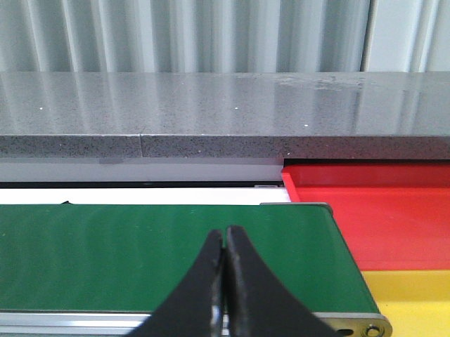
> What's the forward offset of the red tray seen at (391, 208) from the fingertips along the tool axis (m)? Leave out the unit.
0.334
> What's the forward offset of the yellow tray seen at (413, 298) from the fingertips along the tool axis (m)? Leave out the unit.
0.164
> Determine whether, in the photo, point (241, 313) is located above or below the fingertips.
Below
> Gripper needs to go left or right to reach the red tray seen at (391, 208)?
right
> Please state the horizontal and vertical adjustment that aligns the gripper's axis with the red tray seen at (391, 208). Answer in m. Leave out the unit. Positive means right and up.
0.236, -0.165
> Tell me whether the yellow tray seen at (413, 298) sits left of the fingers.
Nope
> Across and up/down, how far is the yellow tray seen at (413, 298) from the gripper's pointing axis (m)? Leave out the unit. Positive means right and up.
0.180, -0.169
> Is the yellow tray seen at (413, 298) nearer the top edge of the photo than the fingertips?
Nope
